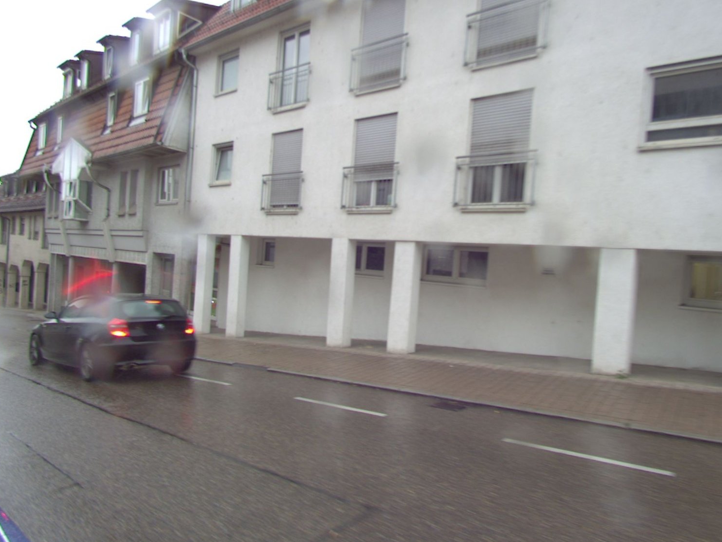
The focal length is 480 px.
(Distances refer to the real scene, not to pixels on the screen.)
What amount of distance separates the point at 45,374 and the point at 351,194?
7.08 metres

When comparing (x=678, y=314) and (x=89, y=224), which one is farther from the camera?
(x=89, y=224)

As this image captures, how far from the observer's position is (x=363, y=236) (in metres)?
11.3

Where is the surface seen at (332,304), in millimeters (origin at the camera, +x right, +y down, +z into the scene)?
(-814, 947, 14095)

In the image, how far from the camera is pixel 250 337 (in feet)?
50.6

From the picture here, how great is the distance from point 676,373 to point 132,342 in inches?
348

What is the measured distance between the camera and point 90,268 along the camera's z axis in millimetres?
30680

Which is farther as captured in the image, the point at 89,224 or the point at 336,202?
the point at 89,224

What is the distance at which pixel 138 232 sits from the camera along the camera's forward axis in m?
18.6

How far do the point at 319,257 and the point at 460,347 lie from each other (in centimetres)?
525

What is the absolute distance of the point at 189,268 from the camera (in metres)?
17.1

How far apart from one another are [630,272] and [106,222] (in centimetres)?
1955

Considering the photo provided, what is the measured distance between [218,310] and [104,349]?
1057 centimetres

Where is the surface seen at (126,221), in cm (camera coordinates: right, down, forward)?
(-916, -190, 1921)

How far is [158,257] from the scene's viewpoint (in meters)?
18.4

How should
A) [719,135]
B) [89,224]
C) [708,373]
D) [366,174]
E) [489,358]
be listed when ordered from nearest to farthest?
1. [719,135]
2. [708,373]
3. [489,358]
4. [366,174]
5. [89,224]

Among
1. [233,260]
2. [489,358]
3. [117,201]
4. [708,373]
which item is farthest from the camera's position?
[117,201]

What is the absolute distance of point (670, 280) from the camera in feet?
28.1

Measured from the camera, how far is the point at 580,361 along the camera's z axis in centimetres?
951

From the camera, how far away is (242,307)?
14684 millimetres

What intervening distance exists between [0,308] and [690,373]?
20.1 m

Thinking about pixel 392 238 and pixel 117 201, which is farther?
pixel 117 201

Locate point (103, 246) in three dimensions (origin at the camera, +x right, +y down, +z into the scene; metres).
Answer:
(-11.08, -1.01, 21.20)
